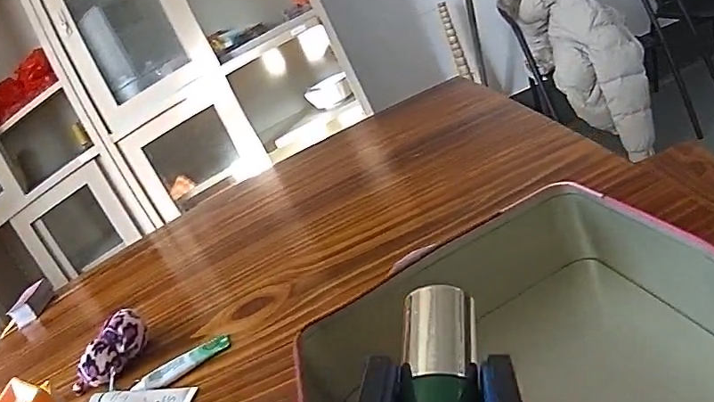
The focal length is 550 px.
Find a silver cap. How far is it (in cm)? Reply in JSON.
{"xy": [438, 313], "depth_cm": 13.0}
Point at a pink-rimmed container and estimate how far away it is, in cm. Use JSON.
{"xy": [701, 381], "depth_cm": 22.3}
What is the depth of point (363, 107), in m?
1.763
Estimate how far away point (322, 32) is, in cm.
166.6
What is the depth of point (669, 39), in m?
2.214
